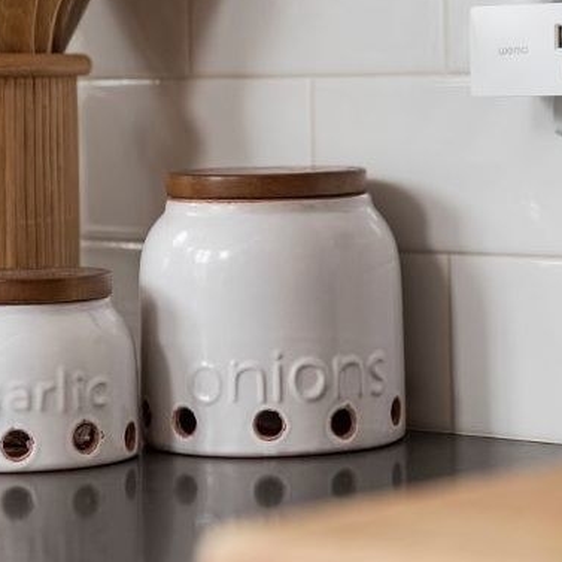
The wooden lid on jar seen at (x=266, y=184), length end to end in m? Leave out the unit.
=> 0.09
